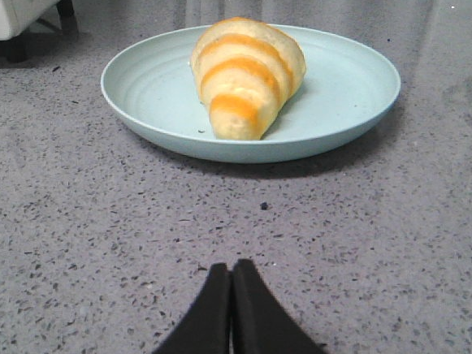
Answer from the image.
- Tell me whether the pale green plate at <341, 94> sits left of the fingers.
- Nope.
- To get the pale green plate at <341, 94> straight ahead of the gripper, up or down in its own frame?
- Up.
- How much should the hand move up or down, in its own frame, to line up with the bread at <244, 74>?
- 0.047 metres up.
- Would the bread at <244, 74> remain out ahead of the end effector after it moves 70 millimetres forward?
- Yep.
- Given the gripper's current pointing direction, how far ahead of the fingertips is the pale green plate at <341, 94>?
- 0.203 metres.
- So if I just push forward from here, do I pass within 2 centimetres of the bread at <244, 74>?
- Nope.
